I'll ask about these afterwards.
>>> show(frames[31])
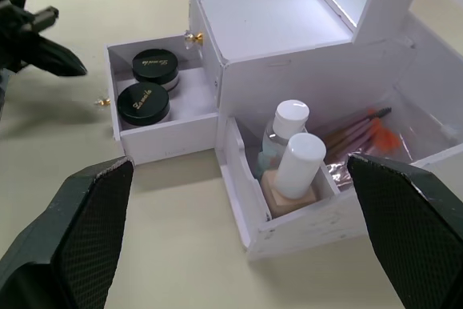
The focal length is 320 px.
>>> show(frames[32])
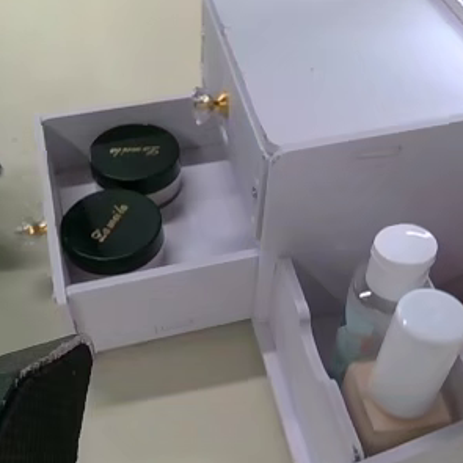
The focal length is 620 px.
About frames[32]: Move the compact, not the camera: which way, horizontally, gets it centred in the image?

Right.

